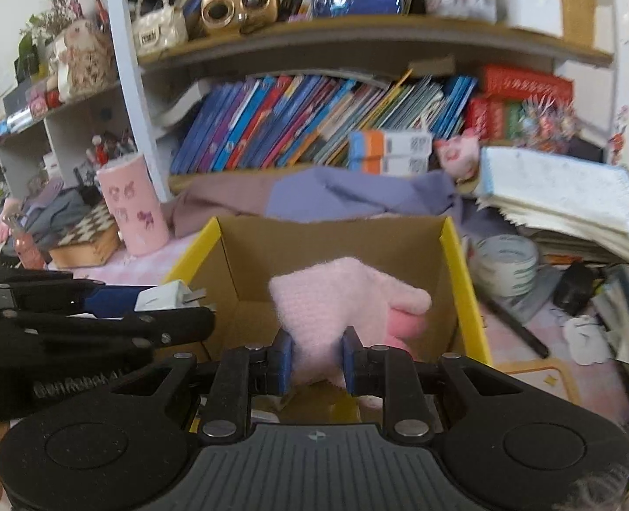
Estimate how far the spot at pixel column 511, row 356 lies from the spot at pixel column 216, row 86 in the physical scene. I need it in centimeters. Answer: 67.5 cm
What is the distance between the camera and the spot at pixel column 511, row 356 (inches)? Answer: 10.9 in
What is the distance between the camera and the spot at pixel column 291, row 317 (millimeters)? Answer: 130 mm
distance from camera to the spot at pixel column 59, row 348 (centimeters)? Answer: 7.9 cm
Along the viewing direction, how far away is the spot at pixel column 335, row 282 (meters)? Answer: 0.150 m
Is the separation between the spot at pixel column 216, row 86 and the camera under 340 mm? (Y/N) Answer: N
